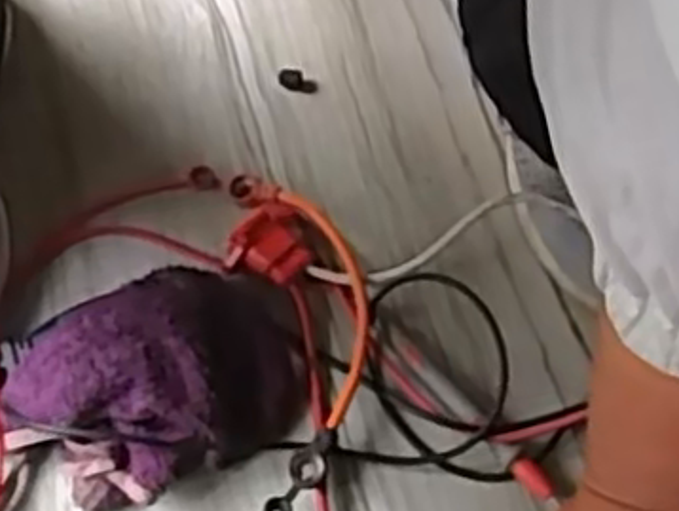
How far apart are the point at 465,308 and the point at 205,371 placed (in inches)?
5.18

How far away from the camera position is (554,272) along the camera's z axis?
584 mm

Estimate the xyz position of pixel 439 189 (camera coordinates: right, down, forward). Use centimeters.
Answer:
(5.1, -3.4, 61.2)

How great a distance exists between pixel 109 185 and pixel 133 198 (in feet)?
0.051

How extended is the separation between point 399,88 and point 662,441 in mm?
359

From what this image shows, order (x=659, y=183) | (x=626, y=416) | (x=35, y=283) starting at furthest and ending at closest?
(x=35, y=283) → (x=626, y=416) → (x=659, y=183)

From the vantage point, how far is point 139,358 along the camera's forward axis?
52.5 cm

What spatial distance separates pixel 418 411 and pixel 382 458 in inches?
1.05

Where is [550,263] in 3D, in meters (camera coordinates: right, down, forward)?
(0.103, 0.004, 0.583)

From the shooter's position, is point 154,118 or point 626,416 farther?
point 154,118

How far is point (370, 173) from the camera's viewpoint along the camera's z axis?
0.616 meters

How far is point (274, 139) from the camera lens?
0.628 meters

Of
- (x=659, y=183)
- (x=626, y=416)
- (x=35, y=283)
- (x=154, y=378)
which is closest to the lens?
(x=659, y=183)

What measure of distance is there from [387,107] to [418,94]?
0.060ft

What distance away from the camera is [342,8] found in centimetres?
66.7

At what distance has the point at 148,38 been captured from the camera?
665 mm

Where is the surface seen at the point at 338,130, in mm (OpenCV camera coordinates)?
(0, -66, 630)

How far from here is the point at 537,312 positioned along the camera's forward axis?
58.3 cm

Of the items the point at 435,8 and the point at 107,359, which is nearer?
the point at 107,359

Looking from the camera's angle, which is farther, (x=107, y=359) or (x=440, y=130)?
(x=440, y=130)

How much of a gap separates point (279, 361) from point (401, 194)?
0.365ft

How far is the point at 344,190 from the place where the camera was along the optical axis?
612mm

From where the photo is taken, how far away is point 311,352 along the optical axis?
56.9 centimetres
